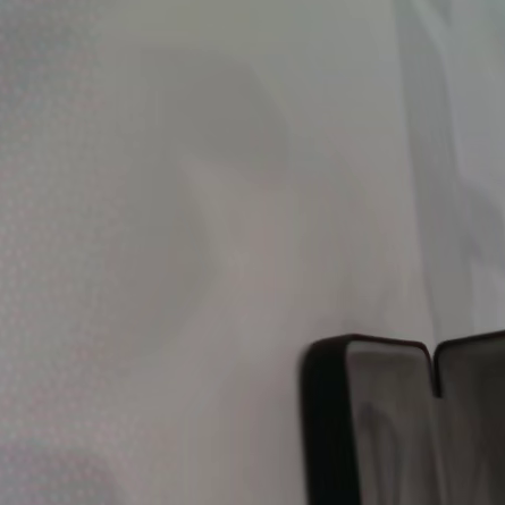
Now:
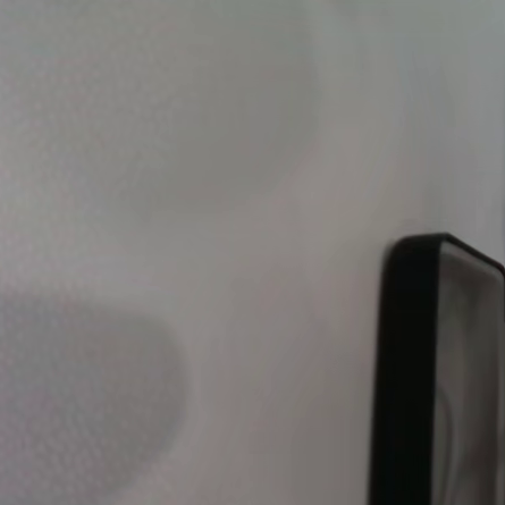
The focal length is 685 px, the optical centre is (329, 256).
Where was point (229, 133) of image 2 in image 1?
[111, 305]
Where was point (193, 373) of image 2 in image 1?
out of view
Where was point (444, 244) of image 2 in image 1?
[351, 344]
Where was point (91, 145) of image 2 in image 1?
out of view
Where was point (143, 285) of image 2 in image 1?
[35, 474]
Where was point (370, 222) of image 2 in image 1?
[277, 338]
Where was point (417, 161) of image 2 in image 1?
[321, 265]
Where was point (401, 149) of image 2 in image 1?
[301, 259]
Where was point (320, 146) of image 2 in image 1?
[212, 286]
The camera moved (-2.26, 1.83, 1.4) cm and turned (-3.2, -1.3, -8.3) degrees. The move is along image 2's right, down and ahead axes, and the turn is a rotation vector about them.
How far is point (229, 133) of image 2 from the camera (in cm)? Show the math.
Same point in image 1: (111, 305)
Lens distortion: small
Without the rotation = (111, 305) rotated by (3.2, 1.3, 8.3) degrees = (126, 236)
Parallax in x = 126 - 229 = -103 px
Pixels from centre = 126 - 329 = -203 px
Depth = (focal length × move right - pixels from centre × move ahead) / parallax = (685 × (-2.26) - (-203) × 1.4) / (-103) = (-1548.1 - (-284.2)) / (-103) = -1263.9 / (-103) = 12.3 cm
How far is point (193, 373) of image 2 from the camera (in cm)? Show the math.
Same point in image 1: out of view, so can't triangulate
Depth ≈ 11.6 cm
